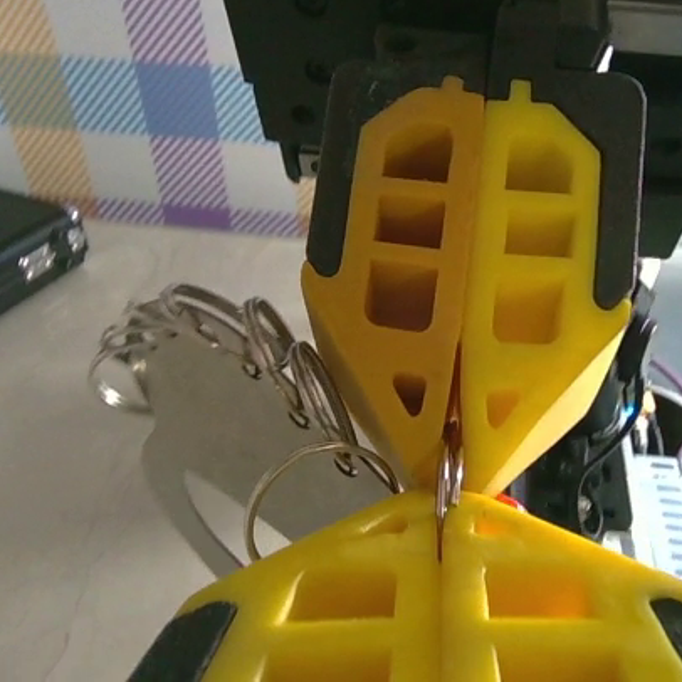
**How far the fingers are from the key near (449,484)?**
0.3 in.

